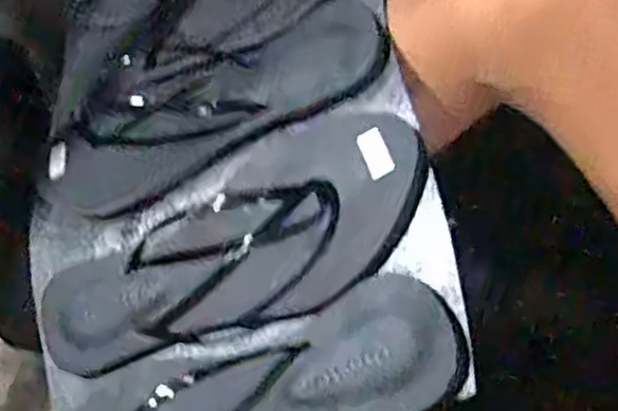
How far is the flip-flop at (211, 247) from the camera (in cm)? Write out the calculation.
Opposite edges: (55, 364), (421, 143)
True span ≈ 24.4 cm
Span in the image = √((421 - 55)² + (364 - 143)²) = 428 px
Focal length ≈ 750 px
Distance = focal length × true span / span in the image = 750 × 24.4 / 428 = 42.8 cm
